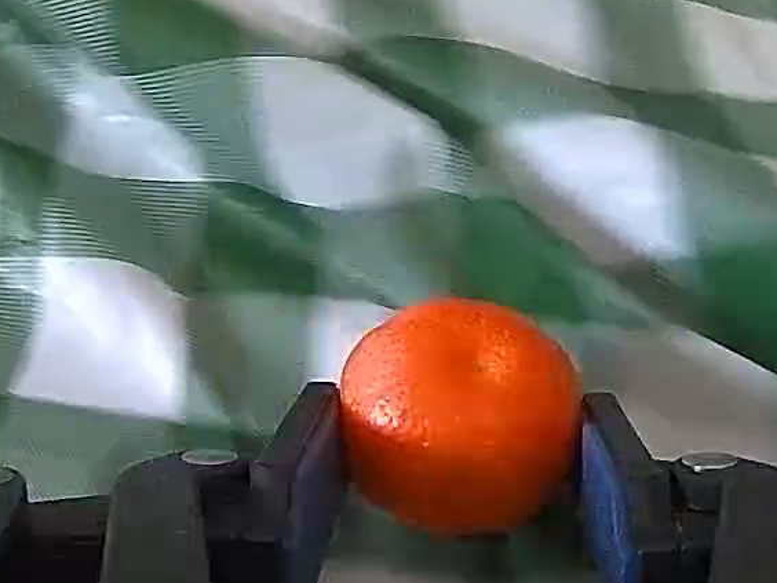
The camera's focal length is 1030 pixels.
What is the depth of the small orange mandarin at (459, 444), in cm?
13.1
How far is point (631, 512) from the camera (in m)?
0.097
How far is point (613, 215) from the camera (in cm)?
18.9
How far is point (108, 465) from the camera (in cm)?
16.3
